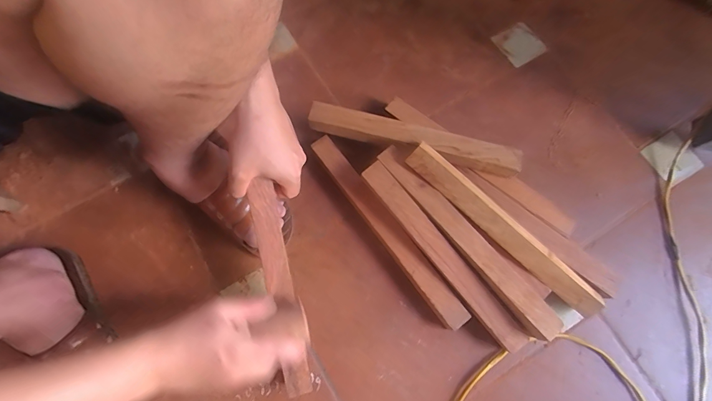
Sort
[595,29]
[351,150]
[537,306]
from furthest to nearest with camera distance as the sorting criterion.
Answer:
[595,29] > [351,150] > [537,306]

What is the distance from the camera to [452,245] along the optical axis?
475 mm

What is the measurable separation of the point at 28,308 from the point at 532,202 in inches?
25.80

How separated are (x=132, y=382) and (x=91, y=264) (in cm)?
28.9

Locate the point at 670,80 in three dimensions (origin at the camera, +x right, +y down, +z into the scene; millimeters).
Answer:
(565, -216, 627)

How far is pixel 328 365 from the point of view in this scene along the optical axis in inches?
19.15

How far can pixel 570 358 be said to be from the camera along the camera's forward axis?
49.1 cm

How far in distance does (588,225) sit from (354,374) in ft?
1.400

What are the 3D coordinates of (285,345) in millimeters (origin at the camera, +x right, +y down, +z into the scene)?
(-76, 156, 378)

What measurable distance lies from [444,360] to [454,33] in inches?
21.83

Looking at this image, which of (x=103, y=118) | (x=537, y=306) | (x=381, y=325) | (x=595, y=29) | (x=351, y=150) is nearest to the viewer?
(x=103, y=118)

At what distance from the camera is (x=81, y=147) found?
56.6cm

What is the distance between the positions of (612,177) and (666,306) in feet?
0.679

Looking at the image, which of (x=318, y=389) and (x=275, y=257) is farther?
(x=318, y=389)

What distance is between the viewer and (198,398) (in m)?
0.468

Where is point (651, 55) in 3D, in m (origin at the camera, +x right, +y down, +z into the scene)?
(0.512, -0.251, 0.603)

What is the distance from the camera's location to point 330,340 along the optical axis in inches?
19.45

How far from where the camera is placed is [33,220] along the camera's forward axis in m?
0.528

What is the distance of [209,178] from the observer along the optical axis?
0.465 meters

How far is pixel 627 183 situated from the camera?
0.571 m

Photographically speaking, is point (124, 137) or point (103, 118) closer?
point (103, 118)

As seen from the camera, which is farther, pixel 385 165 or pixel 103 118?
pixel 385 165

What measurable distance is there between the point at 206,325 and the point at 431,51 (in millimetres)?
554
